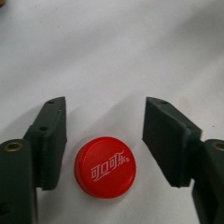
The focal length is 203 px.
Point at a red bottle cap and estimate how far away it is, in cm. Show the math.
Pixel: (105, 167)
Opposite edges: (105, 136), (105, 198)
Size in the image = 198 − 136 = 62 px
Physical size ≈ 3.1 cm
Distance from the camera = focal length × physical size / size in the image = 203 × 3.1 / 62 = 10.2 cm
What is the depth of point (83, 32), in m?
0.14
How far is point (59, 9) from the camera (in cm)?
13.8
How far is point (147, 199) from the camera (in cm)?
11.3
